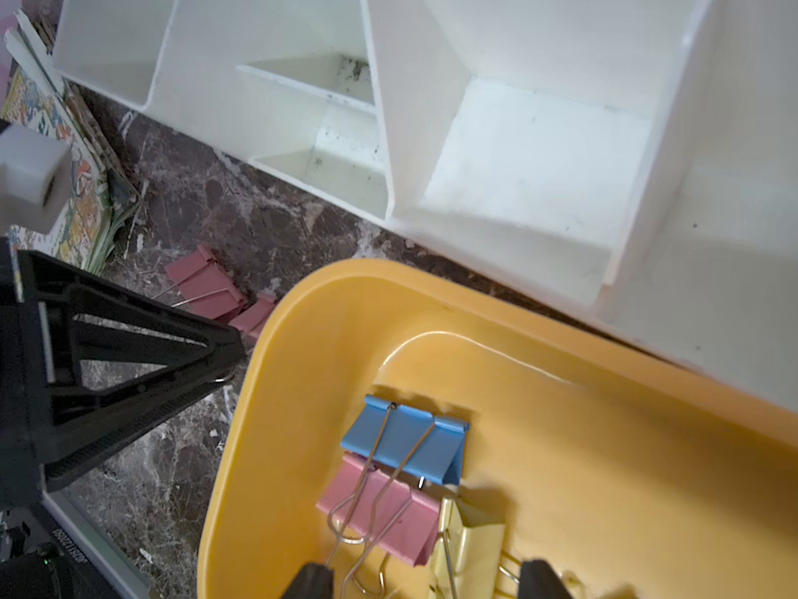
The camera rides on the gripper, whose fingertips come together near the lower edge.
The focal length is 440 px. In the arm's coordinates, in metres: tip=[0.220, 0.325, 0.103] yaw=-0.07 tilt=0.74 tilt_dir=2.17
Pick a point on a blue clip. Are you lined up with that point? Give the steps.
Blue clip: pixel (433, 464)
Where the gripper would land if it went straight down: (529, 498)
Error right in the picture ≈ -0.033 m
Error up in the picture ≈ 0.013 m
Picture right, in the arm's axes = (cos(yaw), sin(yaw)) = (cos(-0.07), sin(-0.07)) = (0.998, -0.070)
Picture up, in the arm's axes = (-sin(yaw), cos(yaw)) = (0.070, 0.998)
Move = error right × picture right + error up × picture up = -0.033 × (0.998, -0.070) + 0.013 × (0.070, 0.998) = (-0.032, 0.015) m
New position = tip + move = (0.220, 0.325) + (-0.032, 0.015) = (0.188, 0.340) m
Length of the move = √((-0.032)² + 0.015²) = 0.035 m
Lined up (within 0.02 m)? 0.035 ≥ 0.02, so no
